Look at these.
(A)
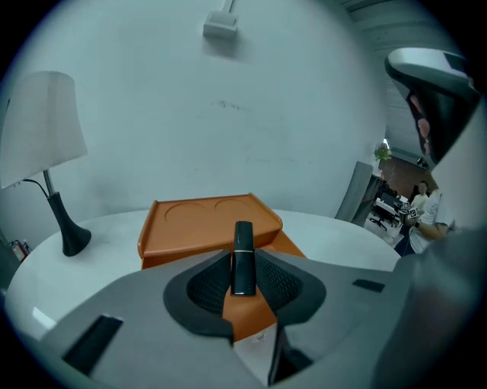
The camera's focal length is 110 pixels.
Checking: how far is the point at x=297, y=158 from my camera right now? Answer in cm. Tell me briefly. The point at x=297, y=158 sits about 41.6 cm away.
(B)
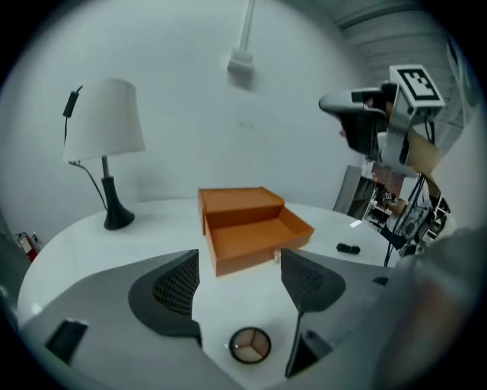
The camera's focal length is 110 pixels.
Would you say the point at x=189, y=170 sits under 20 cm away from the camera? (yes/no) no
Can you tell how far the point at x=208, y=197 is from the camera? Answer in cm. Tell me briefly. I'd say 31.1 cm.
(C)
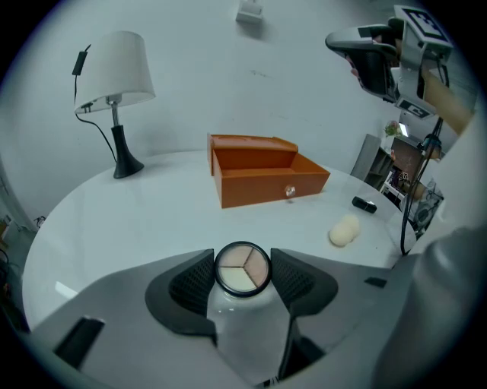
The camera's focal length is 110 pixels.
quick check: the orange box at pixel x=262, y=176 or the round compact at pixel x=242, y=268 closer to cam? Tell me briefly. I'd say the round compact.
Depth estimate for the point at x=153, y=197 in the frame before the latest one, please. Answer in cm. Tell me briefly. Somewhere near 38.3 cm.
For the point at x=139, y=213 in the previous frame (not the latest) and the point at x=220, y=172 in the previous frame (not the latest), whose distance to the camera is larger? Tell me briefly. Farther: the point at x=220, y=172 in the previous frame (not the latest)
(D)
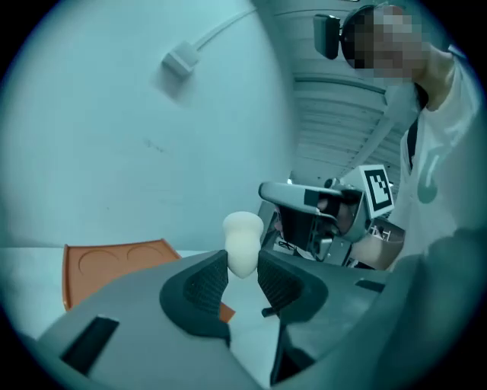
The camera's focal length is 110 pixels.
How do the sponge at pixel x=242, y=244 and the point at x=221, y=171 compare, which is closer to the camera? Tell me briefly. I'd say the sponge at pixel x=242, y=244.
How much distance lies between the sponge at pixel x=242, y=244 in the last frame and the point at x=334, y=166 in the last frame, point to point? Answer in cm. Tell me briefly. About 335.4 cm.
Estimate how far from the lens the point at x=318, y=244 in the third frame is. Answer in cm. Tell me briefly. Its depth is about 13.9 cm.
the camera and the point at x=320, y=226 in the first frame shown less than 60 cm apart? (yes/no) yes
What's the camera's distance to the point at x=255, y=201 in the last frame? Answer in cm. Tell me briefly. It's 93.3 cm away.
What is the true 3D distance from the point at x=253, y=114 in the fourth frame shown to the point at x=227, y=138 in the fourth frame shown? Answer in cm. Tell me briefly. ~26.2 cm
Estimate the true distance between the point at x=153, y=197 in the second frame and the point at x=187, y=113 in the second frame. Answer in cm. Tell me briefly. 33.7 cm or so.
